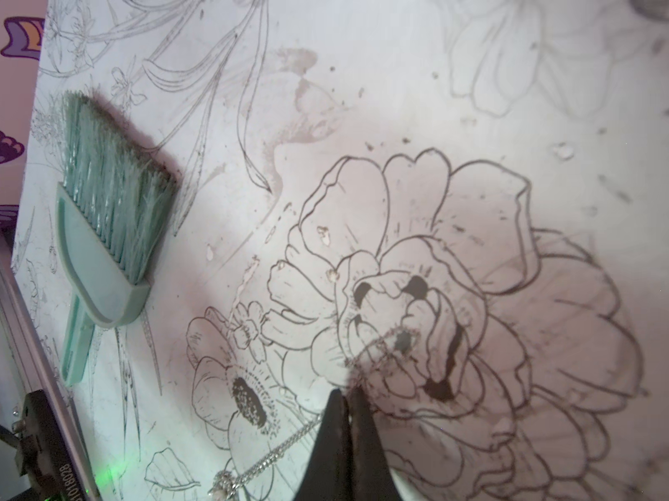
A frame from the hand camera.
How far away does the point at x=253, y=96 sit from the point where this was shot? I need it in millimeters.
Close to 118 mm.
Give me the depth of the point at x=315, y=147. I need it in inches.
4.1 in, roughly.
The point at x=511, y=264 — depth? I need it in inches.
It's about 2.8 in away.
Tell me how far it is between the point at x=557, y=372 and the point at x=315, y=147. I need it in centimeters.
They're about 9.5 cm apart.
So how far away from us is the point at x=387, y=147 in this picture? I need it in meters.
About 0.089 m.
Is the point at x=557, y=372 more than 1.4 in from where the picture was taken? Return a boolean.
true
